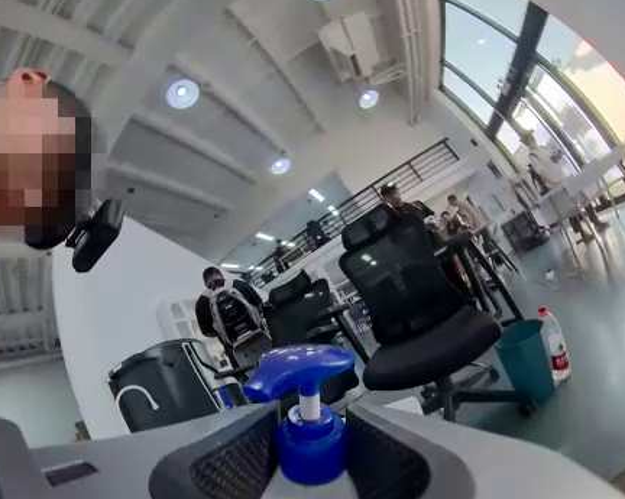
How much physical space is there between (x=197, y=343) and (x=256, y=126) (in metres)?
5.769

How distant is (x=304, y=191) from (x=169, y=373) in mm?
6508

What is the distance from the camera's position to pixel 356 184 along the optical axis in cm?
647.9

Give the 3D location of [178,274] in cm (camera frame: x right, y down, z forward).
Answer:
(-216.3, 32.4, 320.4)

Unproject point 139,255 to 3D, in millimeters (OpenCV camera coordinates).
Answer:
(-2558, -24, 2779)

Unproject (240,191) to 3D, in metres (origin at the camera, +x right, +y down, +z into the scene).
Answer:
(-2.479, -2.080, 7.563)

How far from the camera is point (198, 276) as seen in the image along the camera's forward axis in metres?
3.547

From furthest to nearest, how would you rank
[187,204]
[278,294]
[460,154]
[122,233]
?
[187,204], [460,154], [122,233], [278,294]

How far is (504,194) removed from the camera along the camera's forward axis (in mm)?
4414

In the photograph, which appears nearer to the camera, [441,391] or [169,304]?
[441,391]

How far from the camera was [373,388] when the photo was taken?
648 millimetres

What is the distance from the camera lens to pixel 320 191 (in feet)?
24.938

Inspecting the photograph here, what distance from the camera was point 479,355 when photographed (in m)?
0.493

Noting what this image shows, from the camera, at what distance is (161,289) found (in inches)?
108.59

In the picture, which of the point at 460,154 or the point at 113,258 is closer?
the point at 113,258

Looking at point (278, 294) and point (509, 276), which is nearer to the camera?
point (278, 294)

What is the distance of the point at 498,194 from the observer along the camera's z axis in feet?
15.220

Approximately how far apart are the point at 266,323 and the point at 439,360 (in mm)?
1149

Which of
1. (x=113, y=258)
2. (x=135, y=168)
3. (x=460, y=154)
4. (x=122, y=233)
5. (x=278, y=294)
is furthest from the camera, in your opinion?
(x=460, y=154)

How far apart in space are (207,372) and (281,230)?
7.176 metres

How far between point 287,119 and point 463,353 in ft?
22.788

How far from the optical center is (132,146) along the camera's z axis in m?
4.300

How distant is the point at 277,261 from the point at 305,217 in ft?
6.699
